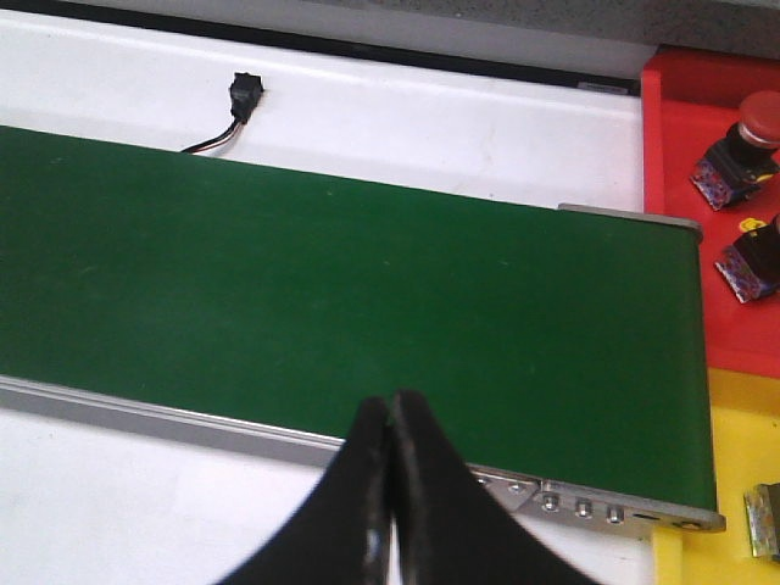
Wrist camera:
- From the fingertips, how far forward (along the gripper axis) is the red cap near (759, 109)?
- Approx. 27.6 cm.
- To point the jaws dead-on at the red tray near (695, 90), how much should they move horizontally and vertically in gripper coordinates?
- Right: 22.6 cm; up: 4.4 cm.
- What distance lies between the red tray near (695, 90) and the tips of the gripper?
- Approx. 44.2 cm.
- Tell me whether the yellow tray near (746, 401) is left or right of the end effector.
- Right.
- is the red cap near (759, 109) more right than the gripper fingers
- Yep.
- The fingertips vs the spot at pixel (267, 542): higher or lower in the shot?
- Higher.
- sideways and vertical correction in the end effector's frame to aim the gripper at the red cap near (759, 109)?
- Right: 21.7 cm; up: 3.9 cm.
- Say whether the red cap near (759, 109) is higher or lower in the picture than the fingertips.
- Higher.
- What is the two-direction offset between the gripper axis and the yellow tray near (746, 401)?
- Right: 19.9 cm; down: 11.4 cm.
